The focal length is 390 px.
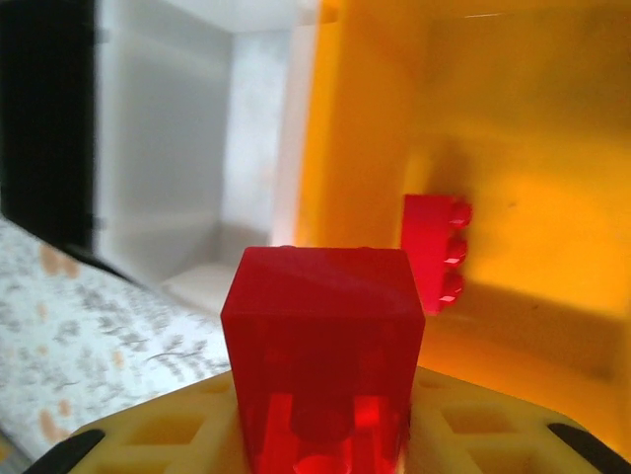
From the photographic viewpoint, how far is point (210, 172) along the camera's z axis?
0.24 m

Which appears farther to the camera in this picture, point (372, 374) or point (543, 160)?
point (543, 160)

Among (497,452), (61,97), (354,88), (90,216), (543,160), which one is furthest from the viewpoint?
(61,97)

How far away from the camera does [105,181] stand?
0.19 metres

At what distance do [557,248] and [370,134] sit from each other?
3.62 inches

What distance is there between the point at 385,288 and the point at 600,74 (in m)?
0.14

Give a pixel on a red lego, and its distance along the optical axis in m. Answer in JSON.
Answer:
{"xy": [320, 346], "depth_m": 0.063}

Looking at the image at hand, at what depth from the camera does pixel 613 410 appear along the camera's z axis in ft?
0.47

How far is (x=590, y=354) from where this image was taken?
0.16 m

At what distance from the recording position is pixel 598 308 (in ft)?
0.51

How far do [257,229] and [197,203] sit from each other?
4.0cm

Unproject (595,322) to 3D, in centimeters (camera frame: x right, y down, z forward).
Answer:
(11.3, 3.5, 15.5)

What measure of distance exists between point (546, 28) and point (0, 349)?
24.84 inches

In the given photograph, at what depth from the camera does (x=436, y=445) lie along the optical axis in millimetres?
59

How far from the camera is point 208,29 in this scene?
8.54 inches

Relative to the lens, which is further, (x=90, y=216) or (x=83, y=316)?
(x=83, y=316)

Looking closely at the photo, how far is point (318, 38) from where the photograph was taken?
0.395 ft

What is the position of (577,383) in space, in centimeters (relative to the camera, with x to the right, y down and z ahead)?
(10.5, 5.9, 15.4)
